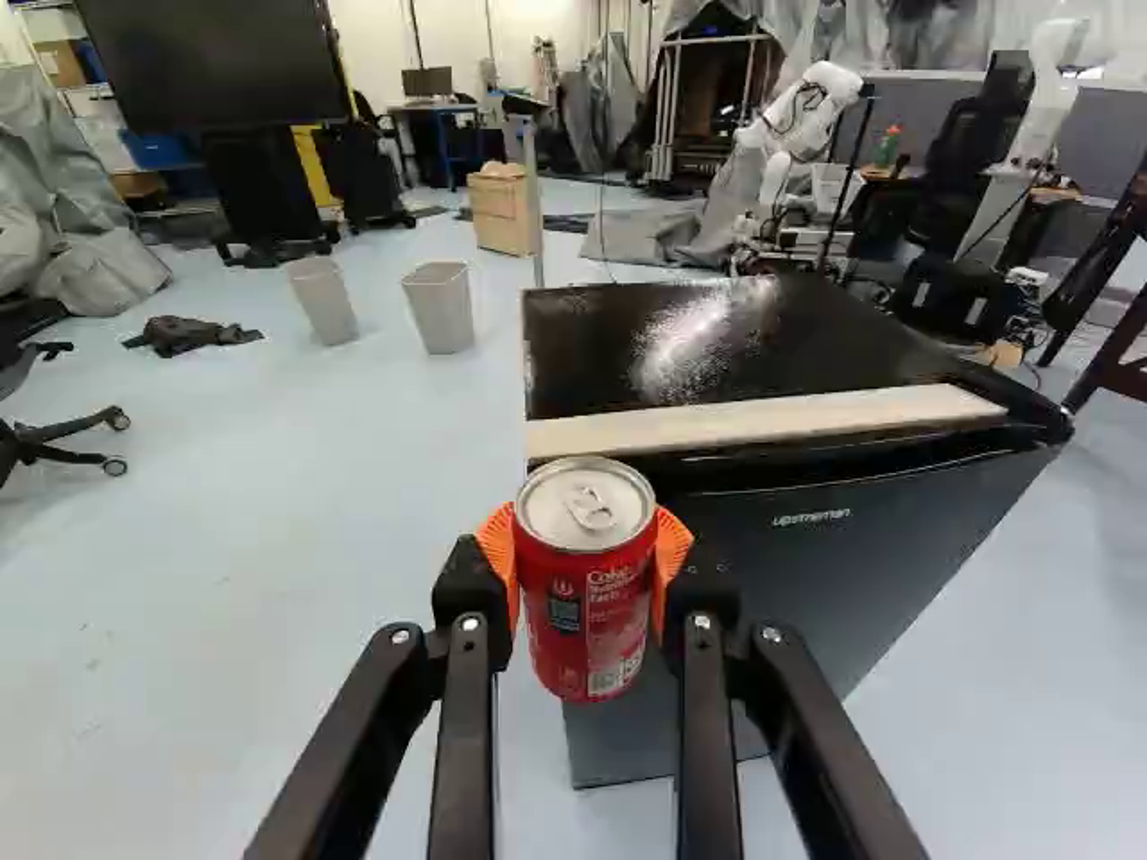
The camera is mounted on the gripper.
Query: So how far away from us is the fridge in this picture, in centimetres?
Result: 41.1 centimetres
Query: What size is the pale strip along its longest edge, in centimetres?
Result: 43.0 centimetres
